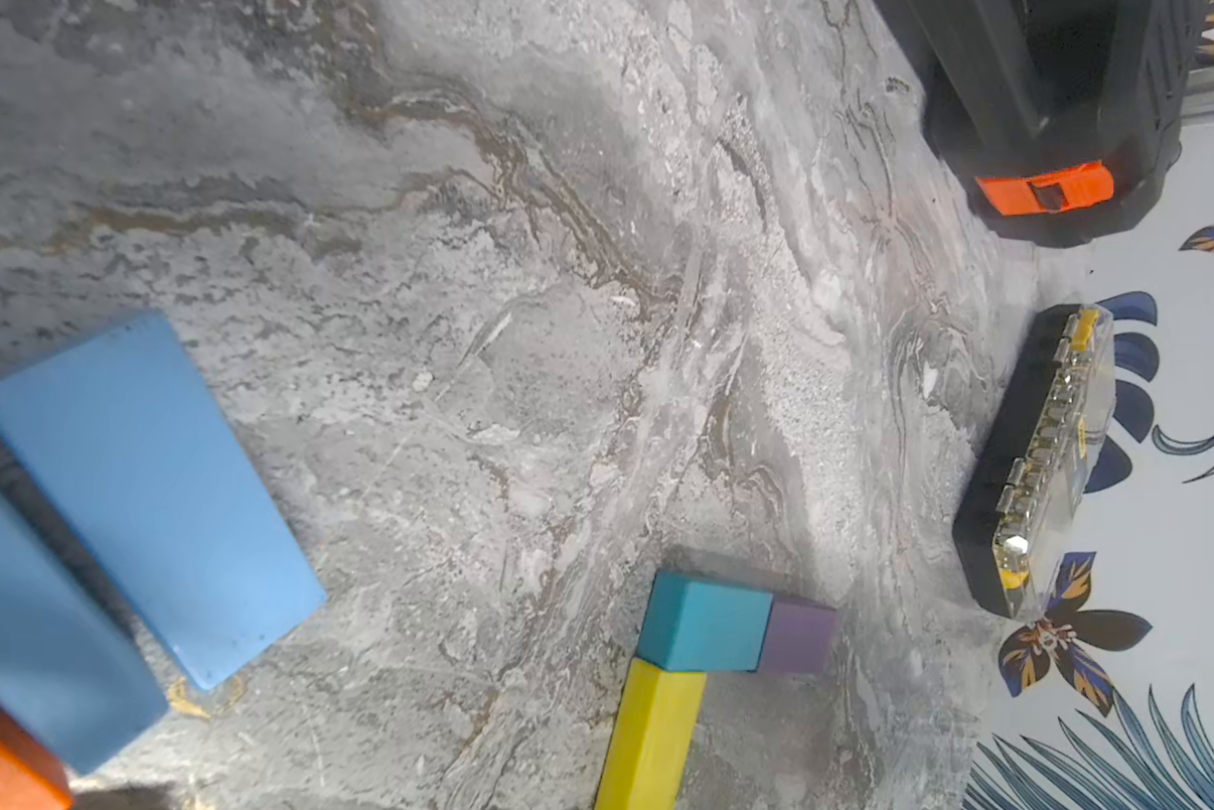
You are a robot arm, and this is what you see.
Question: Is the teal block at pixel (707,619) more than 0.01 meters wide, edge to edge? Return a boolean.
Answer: true

